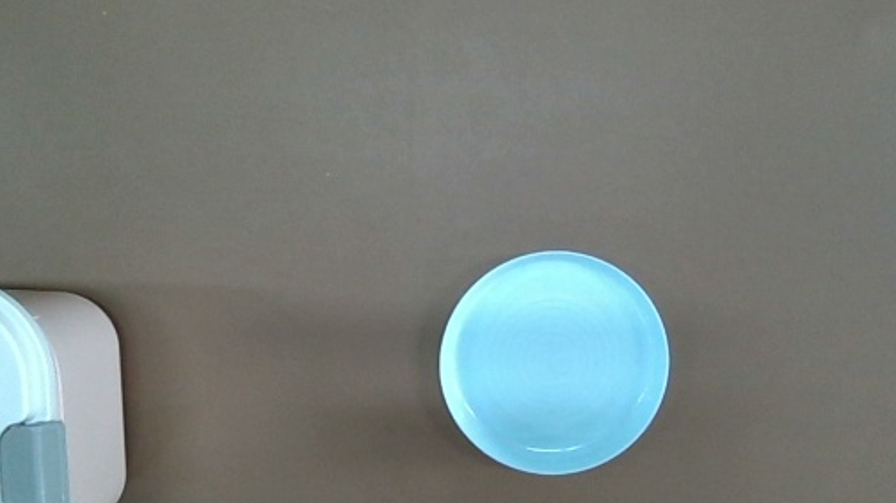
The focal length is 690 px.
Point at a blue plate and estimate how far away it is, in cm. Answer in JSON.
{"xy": [557, 343], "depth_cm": 56.8}
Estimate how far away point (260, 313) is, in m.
0.569
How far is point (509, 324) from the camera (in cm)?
56.5
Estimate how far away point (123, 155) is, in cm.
55.2
